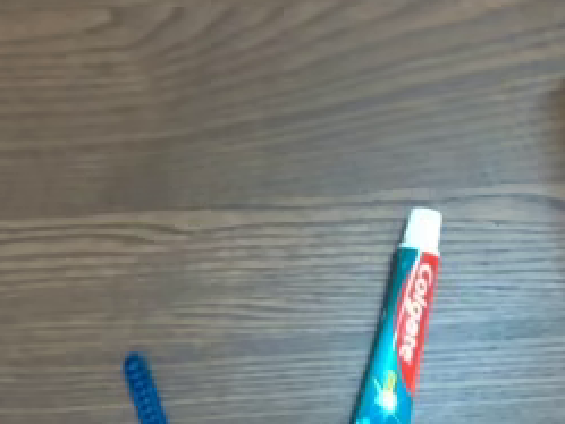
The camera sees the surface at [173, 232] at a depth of 39 centimeters.
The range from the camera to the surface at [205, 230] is 38 centimeters.
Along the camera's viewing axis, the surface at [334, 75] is 41 centimeters out.
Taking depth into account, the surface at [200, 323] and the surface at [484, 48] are 22 centimeters apart.
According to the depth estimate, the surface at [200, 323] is 37 centimeters from the camera.
